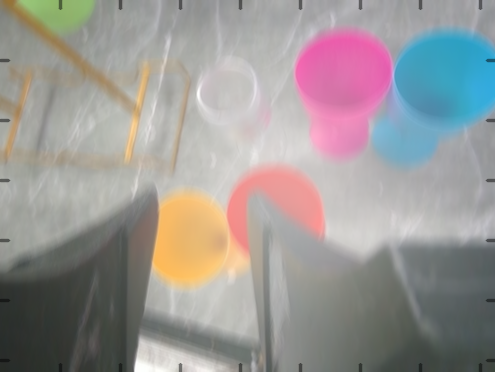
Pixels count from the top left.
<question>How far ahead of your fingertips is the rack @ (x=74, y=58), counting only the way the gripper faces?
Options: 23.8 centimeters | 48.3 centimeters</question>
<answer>23.8 centimeters</answer>
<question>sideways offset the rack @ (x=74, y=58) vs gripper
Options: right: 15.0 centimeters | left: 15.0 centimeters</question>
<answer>left: 15.0 centimeters</answer>
